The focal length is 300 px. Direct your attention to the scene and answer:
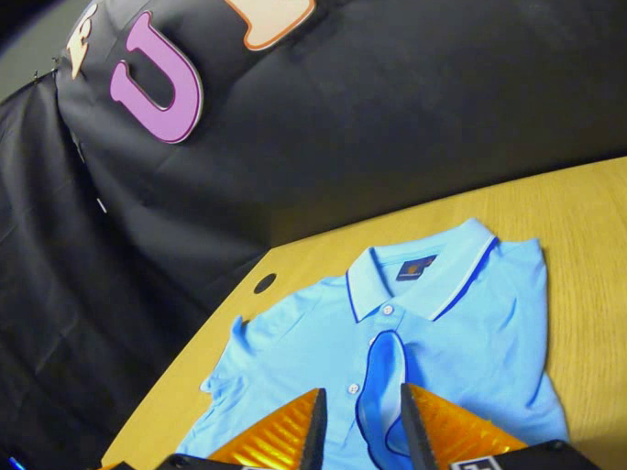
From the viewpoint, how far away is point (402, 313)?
24.4cm

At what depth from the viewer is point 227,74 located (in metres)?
0.363

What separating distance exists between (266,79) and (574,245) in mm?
419

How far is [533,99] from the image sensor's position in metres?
0.219

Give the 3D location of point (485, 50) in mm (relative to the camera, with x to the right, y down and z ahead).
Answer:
(165, -230, 211)

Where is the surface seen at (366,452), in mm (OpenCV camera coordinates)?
(28, 162, 142)

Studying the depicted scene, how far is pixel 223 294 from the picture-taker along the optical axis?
2.534 feet

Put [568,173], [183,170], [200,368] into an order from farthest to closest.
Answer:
[183,170] > [200,368] > [568,173]

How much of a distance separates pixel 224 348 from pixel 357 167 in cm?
35.9

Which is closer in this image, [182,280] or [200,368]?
[200,368]

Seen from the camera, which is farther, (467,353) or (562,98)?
(562,98)

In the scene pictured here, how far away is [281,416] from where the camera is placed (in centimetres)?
10.3

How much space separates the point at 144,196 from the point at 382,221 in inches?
22.33

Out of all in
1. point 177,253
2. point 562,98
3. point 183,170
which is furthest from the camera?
point 177,253

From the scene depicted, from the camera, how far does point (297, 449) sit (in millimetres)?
78

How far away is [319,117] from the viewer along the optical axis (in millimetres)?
367

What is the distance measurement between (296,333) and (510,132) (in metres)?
0.365

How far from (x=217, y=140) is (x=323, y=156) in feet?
0.629

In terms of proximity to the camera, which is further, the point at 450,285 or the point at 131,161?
the point at 131,161

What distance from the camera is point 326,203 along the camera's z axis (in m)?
0.480

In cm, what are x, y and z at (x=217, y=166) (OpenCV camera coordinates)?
(-17.5, -14.2, 50.0)

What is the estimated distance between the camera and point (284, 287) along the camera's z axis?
1.489 feet

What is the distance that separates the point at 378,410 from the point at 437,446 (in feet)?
0.338
